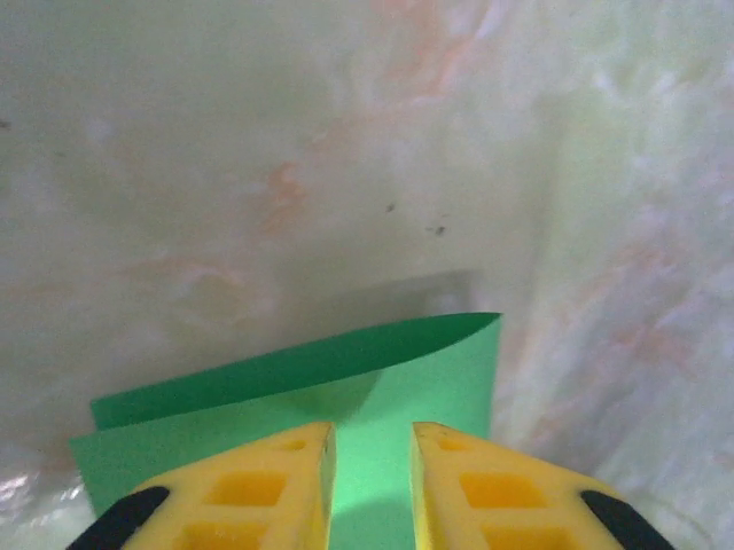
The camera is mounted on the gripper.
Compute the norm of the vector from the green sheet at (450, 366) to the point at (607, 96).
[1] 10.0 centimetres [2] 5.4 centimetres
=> [1] 10.0 centimetres
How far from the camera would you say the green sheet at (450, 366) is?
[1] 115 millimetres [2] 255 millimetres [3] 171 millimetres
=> [1] 115 millimetres
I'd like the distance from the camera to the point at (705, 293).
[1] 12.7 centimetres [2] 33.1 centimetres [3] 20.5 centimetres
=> [3] 20.5 centimetres
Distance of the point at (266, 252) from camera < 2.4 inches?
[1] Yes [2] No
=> [2] No
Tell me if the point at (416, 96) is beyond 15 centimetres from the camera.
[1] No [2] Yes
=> [1] No
